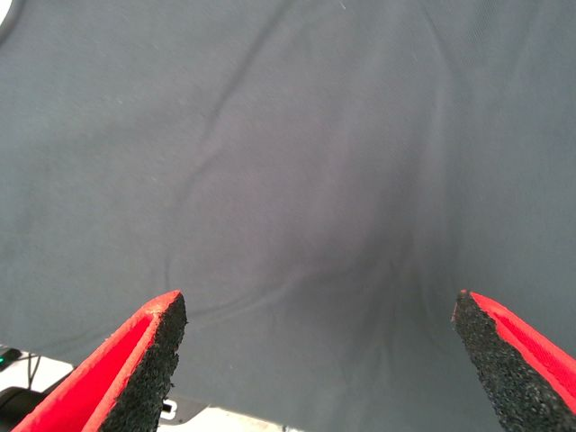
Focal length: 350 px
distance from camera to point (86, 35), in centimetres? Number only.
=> 20.3
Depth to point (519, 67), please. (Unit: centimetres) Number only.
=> 20.0
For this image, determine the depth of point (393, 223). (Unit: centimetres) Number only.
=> 22.5
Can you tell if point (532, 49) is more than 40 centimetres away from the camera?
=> no
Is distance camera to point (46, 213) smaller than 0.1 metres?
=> no
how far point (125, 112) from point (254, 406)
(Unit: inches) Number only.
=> 8.9
